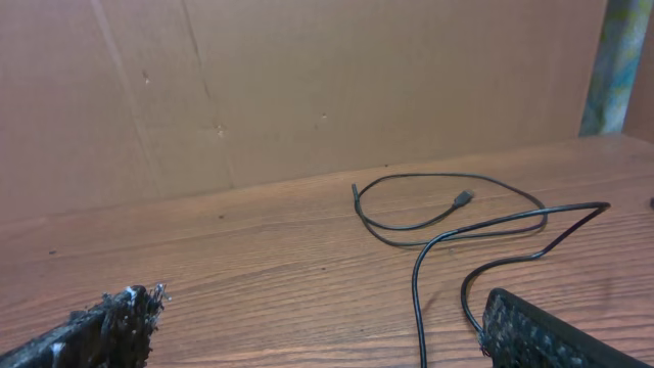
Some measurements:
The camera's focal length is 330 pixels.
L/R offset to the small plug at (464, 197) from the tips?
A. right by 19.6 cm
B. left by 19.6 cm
A. right by 19.6 cm
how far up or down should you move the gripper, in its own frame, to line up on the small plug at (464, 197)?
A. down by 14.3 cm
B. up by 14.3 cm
A. down by 14.3 cm
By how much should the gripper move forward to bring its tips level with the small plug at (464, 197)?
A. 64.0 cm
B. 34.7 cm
B. 34.7 cm
